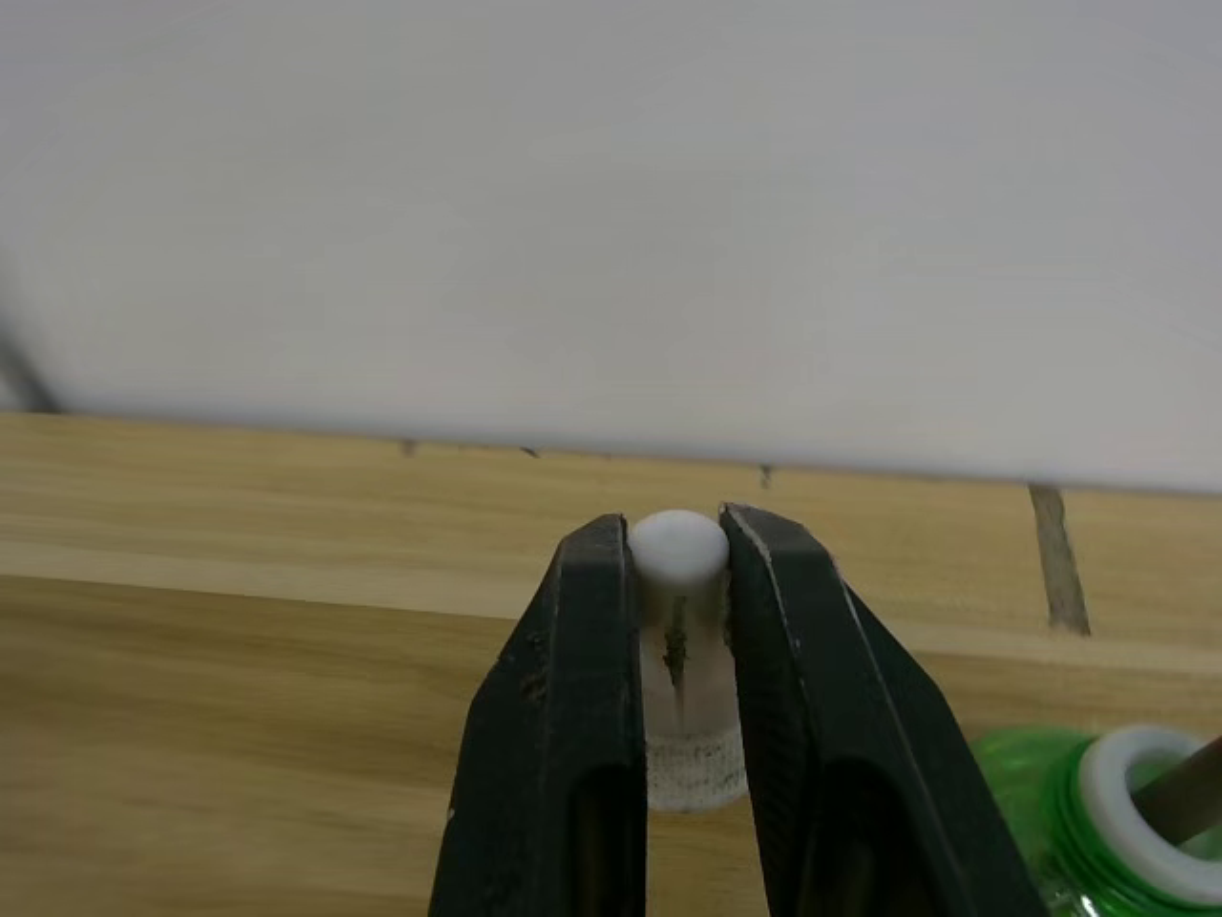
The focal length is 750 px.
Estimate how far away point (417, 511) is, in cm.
17.6
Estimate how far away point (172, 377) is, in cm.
21.4
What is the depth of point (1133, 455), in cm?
18.9
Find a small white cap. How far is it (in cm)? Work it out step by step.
Pixel: (686, 746)
Opposite edges: (677, 511), (699, 811)
Apparent span = √((699 − 677)² + (811 − 511)²) = 301 px
Real span ≈ 4.1 cm
Distance = focal length × real span / apparent span = 750 × 4.1 / 301 = 10.2 cm
